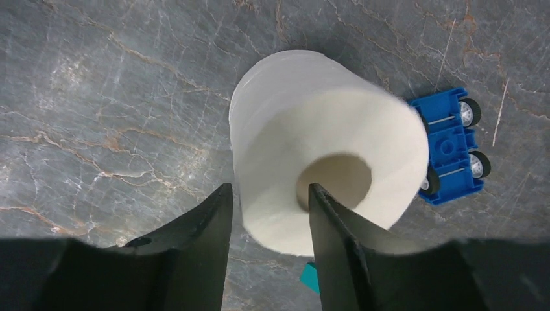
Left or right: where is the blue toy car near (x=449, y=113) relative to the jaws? right
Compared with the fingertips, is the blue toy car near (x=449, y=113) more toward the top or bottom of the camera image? top
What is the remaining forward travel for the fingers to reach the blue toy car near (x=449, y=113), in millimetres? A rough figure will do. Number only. 103
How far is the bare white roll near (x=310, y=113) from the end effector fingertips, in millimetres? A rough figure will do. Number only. 49
